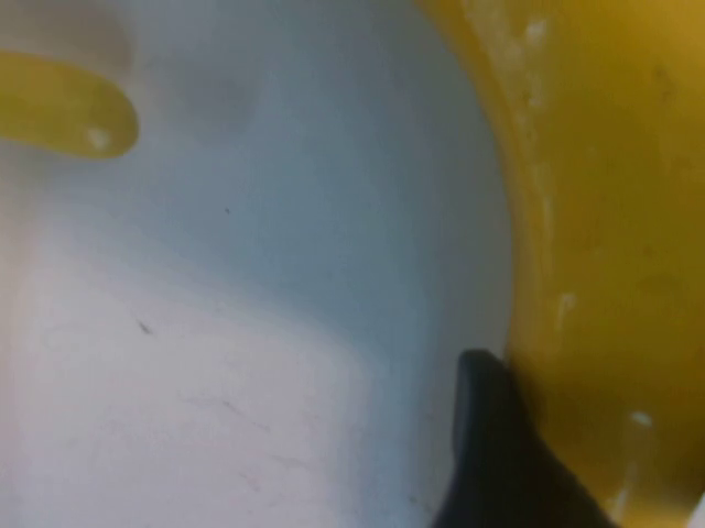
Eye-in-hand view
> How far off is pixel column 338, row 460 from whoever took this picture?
About 16.0 centimeters
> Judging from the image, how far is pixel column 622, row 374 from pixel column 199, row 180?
About 8.6 centimeters
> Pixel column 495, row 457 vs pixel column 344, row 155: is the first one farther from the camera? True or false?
False
